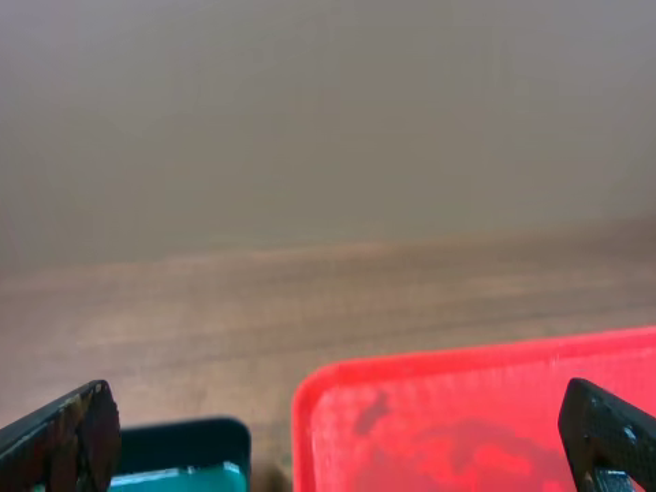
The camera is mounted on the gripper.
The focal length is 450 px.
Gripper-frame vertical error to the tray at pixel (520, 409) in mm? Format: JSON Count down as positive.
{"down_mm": 191}

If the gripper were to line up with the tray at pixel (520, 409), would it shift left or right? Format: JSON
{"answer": "right"}

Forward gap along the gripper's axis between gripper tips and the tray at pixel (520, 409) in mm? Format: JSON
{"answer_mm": 181}

